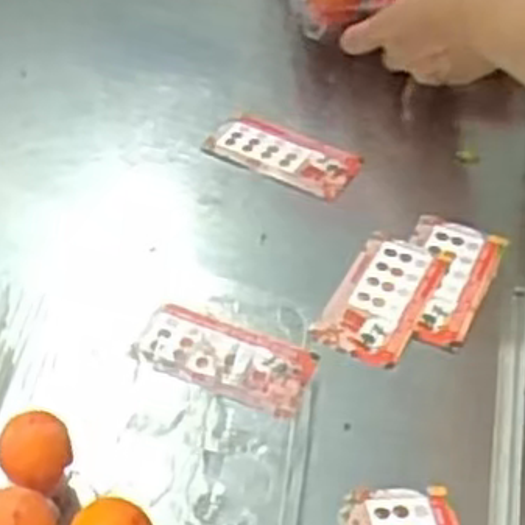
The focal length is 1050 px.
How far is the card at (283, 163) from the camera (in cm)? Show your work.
Edges: (214, 131), (351, 182)
Actual span: about 9.8 cm
Apparent span = sqrt((351 - 214)^2 + (182 - 131)^2) = 146 px
Depth = focal length * actual span / apparent span = 1050 * 9.8 / 146 = 70.5 cm
